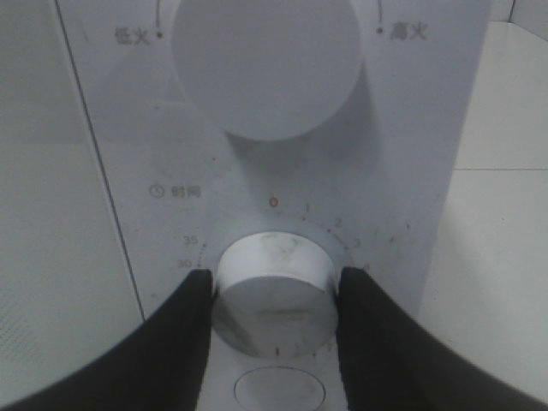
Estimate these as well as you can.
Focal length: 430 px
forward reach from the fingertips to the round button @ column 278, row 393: 27 mm
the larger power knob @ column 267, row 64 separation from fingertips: 66 mm
